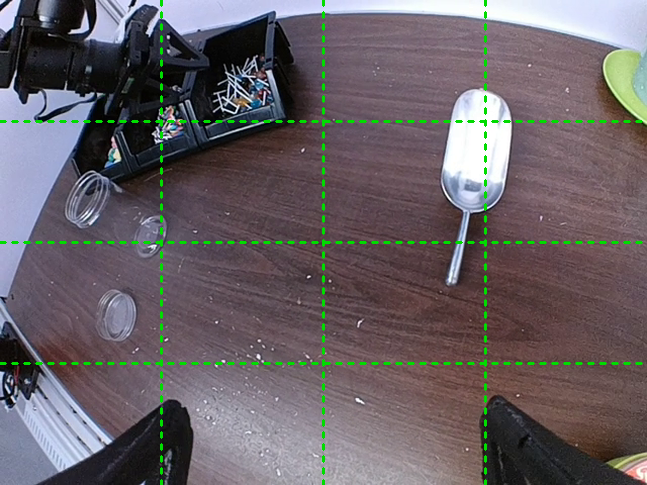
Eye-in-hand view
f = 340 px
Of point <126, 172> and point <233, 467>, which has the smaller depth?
point <233, 467>

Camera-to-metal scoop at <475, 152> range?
approx. 27.3 cm

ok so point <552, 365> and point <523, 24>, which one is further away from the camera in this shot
point <523, 24>

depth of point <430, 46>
approx. 39.8 cm

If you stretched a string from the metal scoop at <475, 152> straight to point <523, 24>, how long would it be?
approx. 30.0 cm

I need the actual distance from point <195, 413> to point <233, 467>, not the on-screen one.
approx. 6.8 cm

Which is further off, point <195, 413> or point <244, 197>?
point <244, 197>

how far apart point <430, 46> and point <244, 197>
approx. 31.5 cm

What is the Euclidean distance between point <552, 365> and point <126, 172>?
approx. 57.4 cm

